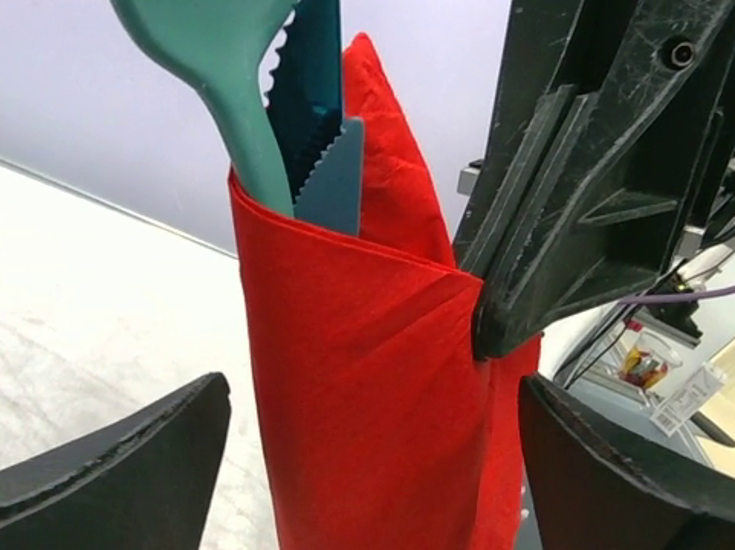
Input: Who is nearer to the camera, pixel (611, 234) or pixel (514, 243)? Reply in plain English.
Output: Of pixel (611, 234) and pixel (514, 243), the lower depth value goes to pixel (514, 243).
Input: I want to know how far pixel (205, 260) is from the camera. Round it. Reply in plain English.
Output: The estimated depth of pixel (205, 260) from the camera is 69cm.
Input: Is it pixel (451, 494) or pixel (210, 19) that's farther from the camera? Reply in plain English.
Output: Of pixel (451, 494) and pixel (210, 19), the one farther from the camera is pixel (451, 494).
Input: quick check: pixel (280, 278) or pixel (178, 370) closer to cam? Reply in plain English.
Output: Between pixel (280, 278) and pixel (178, 370), the one more in the foreground is pixel (280, 278).
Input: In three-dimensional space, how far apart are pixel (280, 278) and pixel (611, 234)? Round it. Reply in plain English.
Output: The distance of pixel (280, 278) from pixel (611, 234) is about 12cm.
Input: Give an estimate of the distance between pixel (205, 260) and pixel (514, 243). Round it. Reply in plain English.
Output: Between pixel (205, 260) and pixel (514, 243), the distance is 60cm.
